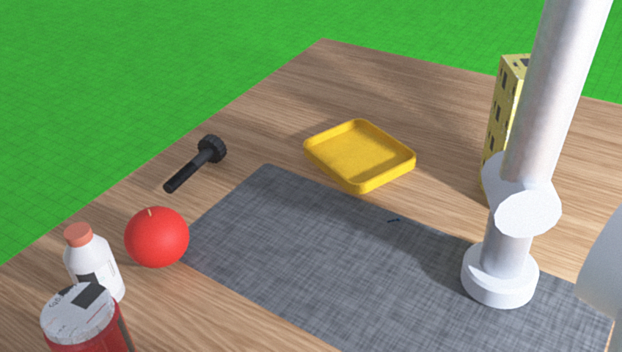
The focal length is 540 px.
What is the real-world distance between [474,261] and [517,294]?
6.2cm

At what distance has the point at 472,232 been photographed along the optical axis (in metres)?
0.763

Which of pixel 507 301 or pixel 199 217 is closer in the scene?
pixel 507 301

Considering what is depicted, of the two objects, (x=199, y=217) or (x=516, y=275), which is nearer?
(x=516, y=275)

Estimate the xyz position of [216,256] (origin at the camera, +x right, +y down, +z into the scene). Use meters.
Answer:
(-0.131, 0.111, 0.748)

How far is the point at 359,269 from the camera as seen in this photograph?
0.717 m

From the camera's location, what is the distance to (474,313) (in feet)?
2.147

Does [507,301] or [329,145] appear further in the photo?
[329,145]

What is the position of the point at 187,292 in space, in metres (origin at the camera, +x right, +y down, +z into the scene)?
(-0.159, 0.151, 0.699)

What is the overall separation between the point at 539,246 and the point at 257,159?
458 mm

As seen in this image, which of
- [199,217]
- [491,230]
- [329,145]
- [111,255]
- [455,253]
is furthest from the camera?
[329,145]

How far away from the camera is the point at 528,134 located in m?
0.528

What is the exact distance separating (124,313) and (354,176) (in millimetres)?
397

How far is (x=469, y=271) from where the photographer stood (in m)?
0.663

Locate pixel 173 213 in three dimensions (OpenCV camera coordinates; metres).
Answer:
(-0.182, 0.050, 0.717)

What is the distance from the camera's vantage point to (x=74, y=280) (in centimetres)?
65.4

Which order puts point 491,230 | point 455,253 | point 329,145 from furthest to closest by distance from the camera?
1. point 329,145
2. point 455,253
3. point 491,230

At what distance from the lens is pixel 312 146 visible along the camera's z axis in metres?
0.940

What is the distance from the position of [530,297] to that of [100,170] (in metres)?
1.901

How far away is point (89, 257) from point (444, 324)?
0.425 m

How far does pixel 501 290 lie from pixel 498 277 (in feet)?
0.055

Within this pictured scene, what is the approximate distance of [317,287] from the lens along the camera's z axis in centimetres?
69.7

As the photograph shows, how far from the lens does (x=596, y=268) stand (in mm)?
183
